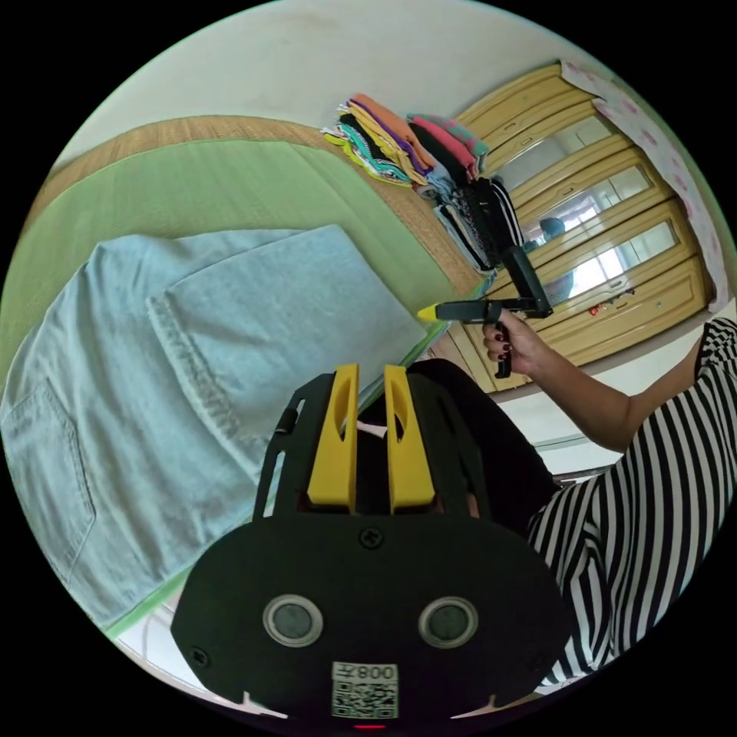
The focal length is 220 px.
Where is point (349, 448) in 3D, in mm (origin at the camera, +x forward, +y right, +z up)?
(77, -8, -26)

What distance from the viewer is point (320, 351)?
19.4cm

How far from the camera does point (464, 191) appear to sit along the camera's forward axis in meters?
0.526

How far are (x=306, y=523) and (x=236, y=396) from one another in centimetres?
12.4

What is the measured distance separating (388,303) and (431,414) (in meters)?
0.217

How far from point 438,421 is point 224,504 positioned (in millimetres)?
148

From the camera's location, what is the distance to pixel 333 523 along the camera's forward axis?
50 millimetres

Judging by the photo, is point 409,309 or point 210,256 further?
point 409,309

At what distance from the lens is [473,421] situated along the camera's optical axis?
0.821 ft

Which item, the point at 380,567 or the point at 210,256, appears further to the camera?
the point at 210,256

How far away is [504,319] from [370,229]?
10.50 inches

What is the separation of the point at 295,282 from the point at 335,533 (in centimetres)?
22.0

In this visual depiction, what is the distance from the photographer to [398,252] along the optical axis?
354mm

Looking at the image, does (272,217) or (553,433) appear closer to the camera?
(272,217)

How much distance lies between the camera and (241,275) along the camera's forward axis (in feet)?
0.555

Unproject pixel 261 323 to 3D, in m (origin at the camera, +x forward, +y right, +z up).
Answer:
(0.169, -0.094, 0.045)

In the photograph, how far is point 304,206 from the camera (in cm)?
25.5

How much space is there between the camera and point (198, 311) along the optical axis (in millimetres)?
138

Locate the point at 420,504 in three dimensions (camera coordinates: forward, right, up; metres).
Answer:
(0.061, 0.016, -0.041)

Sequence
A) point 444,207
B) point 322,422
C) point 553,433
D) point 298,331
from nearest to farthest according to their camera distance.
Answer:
point 322,422 → point 298,331 → point 444,207 → point 553,433

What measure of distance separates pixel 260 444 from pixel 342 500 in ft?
0.343

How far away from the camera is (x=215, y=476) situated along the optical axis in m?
0.116

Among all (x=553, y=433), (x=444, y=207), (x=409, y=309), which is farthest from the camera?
(x=553, y=433)
